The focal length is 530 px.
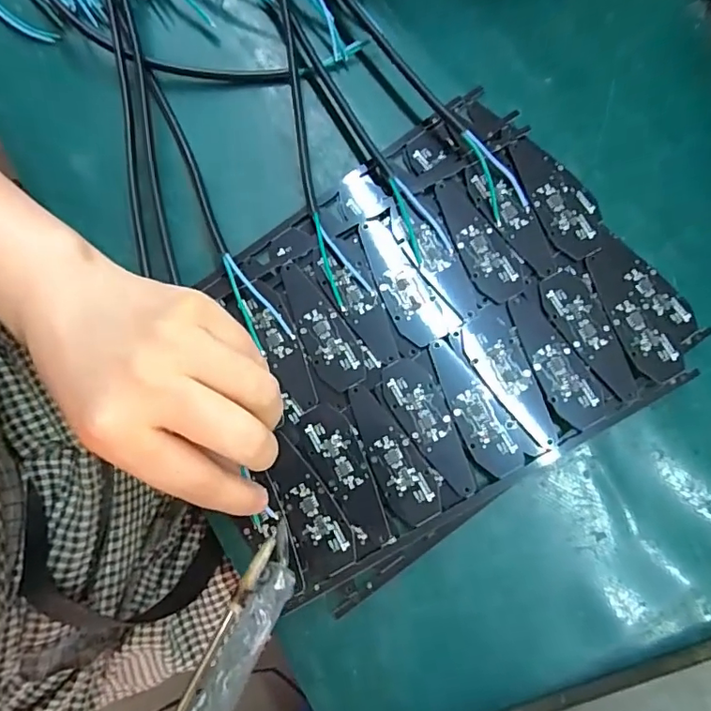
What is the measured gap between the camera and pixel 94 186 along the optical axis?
283mm

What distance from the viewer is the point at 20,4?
0.296 metres

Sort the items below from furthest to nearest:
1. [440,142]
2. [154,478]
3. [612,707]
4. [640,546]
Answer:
[440,142]
[640,546]
[612,707]
[154,478]

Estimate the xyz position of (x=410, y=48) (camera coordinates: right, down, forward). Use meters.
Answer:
(0.030, -0.170, 0.289)

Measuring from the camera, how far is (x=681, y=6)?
0.951ft

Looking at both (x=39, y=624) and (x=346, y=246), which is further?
(x=39, y=624)

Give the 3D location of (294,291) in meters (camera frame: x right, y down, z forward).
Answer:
(-0.031, -0.032, 0.260)

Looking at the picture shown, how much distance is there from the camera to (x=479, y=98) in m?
0.283

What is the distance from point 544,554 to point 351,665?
0.101 metres

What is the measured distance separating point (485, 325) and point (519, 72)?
5.89 inches

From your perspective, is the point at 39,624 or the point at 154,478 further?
the point at 39,624

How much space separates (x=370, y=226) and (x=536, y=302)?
0.089 m

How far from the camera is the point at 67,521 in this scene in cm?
29.1

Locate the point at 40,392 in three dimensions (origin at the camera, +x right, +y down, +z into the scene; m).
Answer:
(-0.173, 0.020, 0.288)

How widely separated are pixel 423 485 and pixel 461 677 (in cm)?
8.5

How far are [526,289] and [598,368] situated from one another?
0.050 m

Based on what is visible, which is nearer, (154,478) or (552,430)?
(154,478)

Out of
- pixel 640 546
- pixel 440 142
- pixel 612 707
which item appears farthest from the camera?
pixel 440 142

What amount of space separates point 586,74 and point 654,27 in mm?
48

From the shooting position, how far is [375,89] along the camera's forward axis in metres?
0.286

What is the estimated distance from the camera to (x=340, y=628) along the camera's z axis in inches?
9.38

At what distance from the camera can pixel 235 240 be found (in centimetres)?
26.8

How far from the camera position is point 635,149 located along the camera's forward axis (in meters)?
0.276
